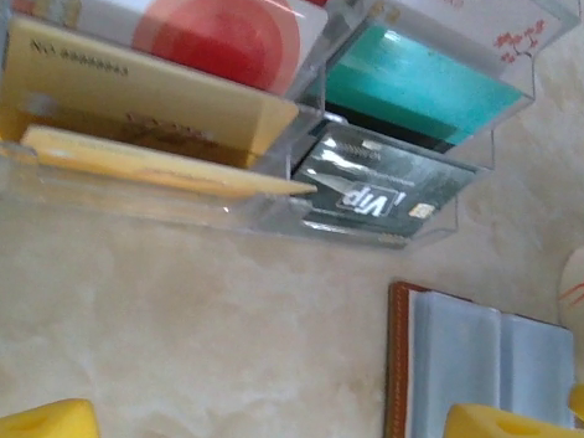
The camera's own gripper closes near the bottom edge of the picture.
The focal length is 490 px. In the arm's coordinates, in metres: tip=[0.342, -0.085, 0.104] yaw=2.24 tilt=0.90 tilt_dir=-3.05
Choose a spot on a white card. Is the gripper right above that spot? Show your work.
White card: at (176, 15)
Where the gripper would land: (122, 405)
Error right in the picture ≈ -0.014 m, after correcting for the viewing angle (in raw pixels, the point is right of the landing spot)
Error up in the picture ≈ 0.108 m
Picture right, in the arm's axes = (cos(yaw), sin(yaw)) = (cos(2.24), sin(2.24)) = (-0.620, 0.784)
Picture up, in the arm's axes = (-sin(yaw), cos(yaw)) = (-0.784, -0.620)
Move = error right · picture right + error up · picture up = -0.014 · (-0.620, 0.784) + 0.108 · (-0.784, -0.620) = (-0.076, -0.078) m
Target = tip + move = (0.342, -0.085) + (-0.076, -0.078) = (0.266, -0.163) m
Distance to move = √((-0.076)² + (-0.078)²) = 0.109 m
Lined up (within 0.02 m)? 0.109 ≥ 0.02, so no
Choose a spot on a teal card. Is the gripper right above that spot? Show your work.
Teal card: at (418, 76)
Where the gripper would land: (122, 405)
Error right in the picture ≈ 0.076 m
Error up in the picture ≈ 0.116 m
Picture right, in the arm's axes = (cos(yaw), sin(yaw)) = (cos(2.24), sin(2.24)) = (-0.620, 0.784)
Picture up, in the arm's axes = (-sin(yaw), cos(yaw)) = (-0.784, -0.620)
Move = error right · picture right + error up · picture up = 0.076 · (-0.620, 0.784) + 0.116 · (-0.784, -0.620) = (-0.138, -0.012) m
Target = tip + move = (0.342, -0.085) + (-0.138, -0.012) = (0.204, -0.097) m
Distance to move = √((-0.138)² + (-0.012)²) = 0.139 m
Lined up (within 0.02 m)? 0.139 ≥ 0.02, so no
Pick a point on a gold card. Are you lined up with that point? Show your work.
Gold card: at (138, 103)
Where the gripper would land: (122, 405)
Error right in the picture ≈ -0.017 m, after correcting for the viewing angle (in raw pixels, the point is right of the landing spot)
Error up in the picture ≈ 0.088 m
Picture right, in the arm's axes = (cos(yaw), sin(yaw)) = (cos(2.24), sin(2.24)) = (-0.620, 0.784)
Picture up, in the arm's axes = (-sin(yaw), cos(yaw)) = (-0.784, -0.620)
Move = error right · picture right + error up · picture up = -0.017 · (-0.620, 0.784) + 0.088 · (-0.784, -0.620) = (-0.058, -0.068) m
Target = tip + move = (0.342, -0.085) + (-0.058, -0.068) = (0.284, -0.153) m
Distance to move = √((-0.058)² + (-0.068)²) = 0.089 m
Lined up (within 0.02 m)? 0.089 ≥ 0.02, so no
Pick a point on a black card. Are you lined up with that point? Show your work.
Black card: at (375, 187)
Where the gripper would land: (122, 405)
Error right in the picture ≈ 0.087 m
Error up in the picture ≈ 0.086 m
Picture right, in the arm's axes = (cos(yaw), sin(yaw)) = (cos(2.24), sin(2.24)) = (-0.620, 0.784)
Picture up, in the arm's axes = (-sin(yaw), cos(yaw)) = (-0.784, -0.620)
Move = error right · picture right + error up · picture up = 0.087 · (-0.620, 0.784) + 0.086 · (-0.784, -0.620) = (-0.121, 0.015) m
Target = tip + move = (0.342, -0.085) + (-0.121, 0.015) = (0.221, -0.070) m
Distance to move = √((-0.121)² + 0.015²) = 0.122 m
Lined up (within 0.02 m)? 0.122 ≥ 0.02, so no
